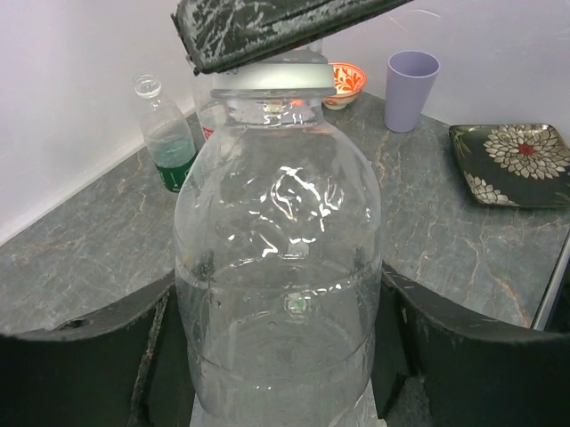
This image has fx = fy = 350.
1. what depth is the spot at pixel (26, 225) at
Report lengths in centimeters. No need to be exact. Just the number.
58
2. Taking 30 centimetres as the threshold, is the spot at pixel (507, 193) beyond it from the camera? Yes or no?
Yes
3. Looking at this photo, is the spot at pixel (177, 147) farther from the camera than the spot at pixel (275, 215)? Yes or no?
Yes
